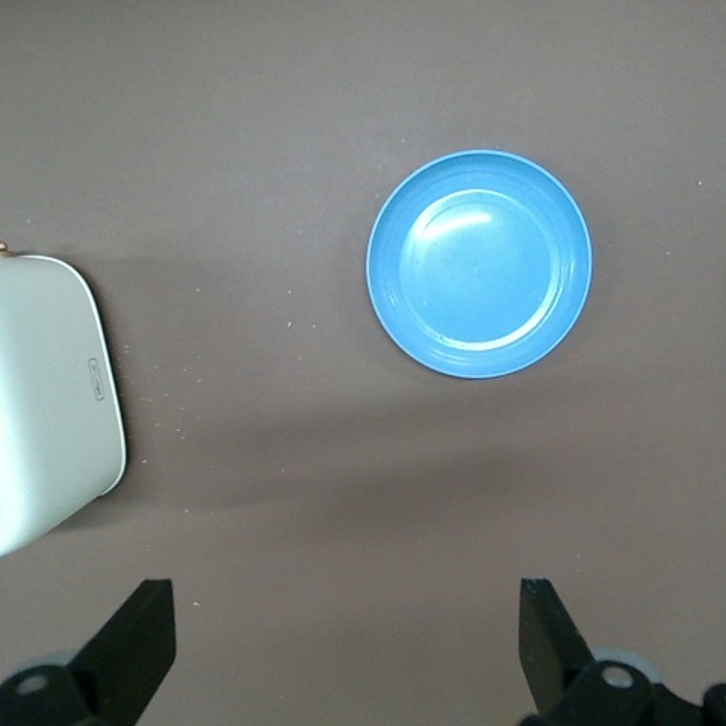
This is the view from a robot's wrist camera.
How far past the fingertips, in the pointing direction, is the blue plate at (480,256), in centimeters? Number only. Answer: 37.8
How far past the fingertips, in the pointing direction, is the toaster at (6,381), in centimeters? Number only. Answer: 24.4
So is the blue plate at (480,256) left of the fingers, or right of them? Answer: right
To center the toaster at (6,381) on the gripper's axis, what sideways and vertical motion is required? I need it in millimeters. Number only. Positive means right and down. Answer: -254, -32
